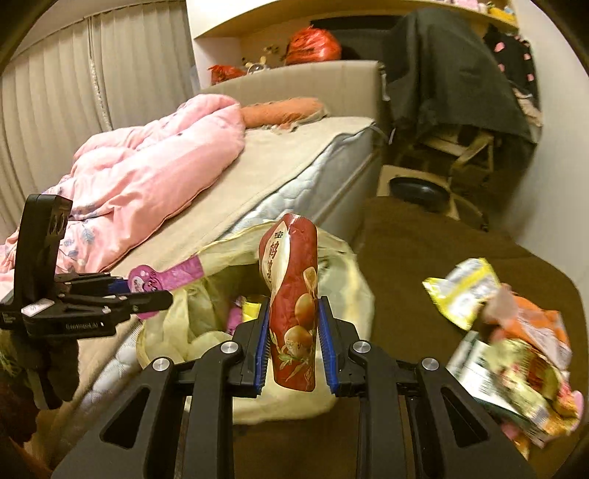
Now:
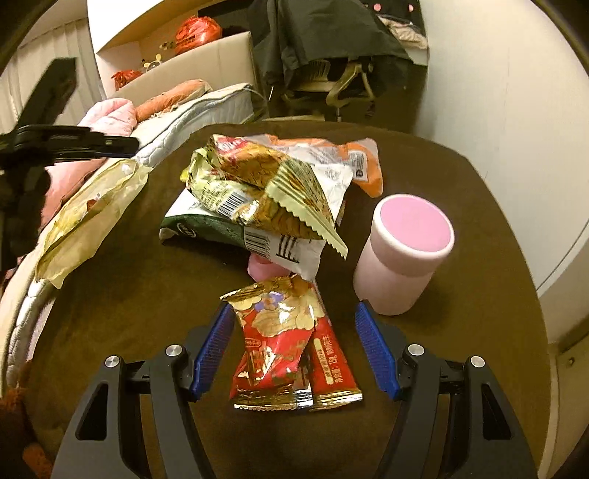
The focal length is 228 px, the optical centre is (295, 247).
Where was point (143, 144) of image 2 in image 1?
[286, 179]
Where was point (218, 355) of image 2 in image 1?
on the gripper
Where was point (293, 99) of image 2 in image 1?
[415, 150]
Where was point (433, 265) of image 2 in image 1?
out of view
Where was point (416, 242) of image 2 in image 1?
out of view
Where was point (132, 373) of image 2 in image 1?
on the gripper
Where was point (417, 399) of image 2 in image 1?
on the gripper
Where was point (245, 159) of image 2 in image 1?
out of view
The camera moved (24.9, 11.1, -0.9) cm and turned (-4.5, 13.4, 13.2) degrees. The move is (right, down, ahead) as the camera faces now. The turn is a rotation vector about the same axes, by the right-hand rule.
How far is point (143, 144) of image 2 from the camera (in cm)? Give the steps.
Same point in image 1: (286, 179)
Lens distortion: too large to triangulate
Estimated depth ≈ 48.5 cm
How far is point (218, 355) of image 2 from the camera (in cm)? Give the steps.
Same point in image 1: it moves with the camera, so can't triangulate
Estimated depth ≈ 8.7 cm
